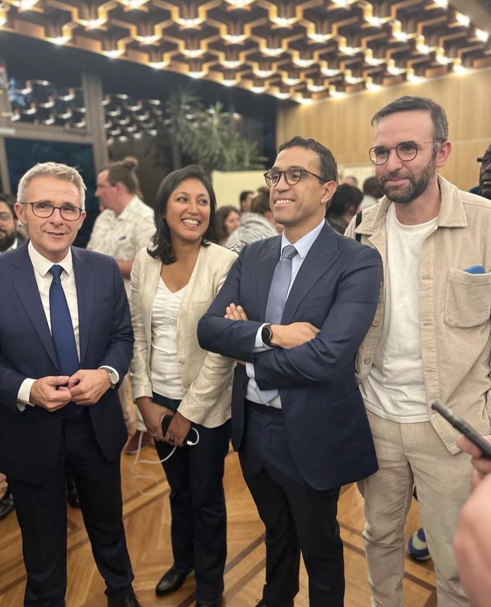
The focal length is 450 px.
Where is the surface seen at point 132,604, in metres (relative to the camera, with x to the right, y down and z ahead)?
(-0.46, 1.22, 1.81)

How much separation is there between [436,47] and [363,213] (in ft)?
22.1

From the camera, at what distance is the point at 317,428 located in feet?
4.58

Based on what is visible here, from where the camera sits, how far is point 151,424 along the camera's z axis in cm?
182

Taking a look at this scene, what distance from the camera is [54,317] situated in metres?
1.54

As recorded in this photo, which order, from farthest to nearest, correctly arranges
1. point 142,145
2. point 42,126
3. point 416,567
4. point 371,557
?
point 142,145, point 42,126, point 416,567, point 371,557

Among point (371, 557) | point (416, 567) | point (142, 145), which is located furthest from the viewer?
point (142, 145)

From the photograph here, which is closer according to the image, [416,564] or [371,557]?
[371,557]

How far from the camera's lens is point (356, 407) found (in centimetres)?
144

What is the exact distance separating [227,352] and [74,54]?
6.93 metres

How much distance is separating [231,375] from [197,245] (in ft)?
1.81

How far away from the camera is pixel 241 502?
8.53 ft

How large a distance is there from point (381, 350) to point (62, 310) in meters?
1.10

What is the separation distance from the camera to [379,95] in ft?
30.3

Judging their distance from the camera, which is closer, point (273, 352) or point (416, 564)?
point (273, 352)

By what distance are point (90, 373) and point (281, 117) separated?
10.2 metres

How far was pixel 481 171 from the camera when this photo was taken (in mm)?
2002

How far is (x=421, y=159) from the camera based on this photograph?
1362 millimetres

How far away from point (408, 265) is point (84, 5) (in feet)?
18.1

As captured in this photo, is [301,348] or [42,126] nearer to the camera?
[301,348]

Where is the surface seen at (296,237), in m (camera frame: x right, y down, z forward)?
(0.17, -0.22, 1.51)

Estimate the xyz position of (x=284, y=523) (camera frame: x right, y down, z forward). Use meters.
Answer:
(0.14, 0.80, 1.62)

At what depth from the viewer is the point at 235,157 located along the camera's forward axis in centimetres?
852
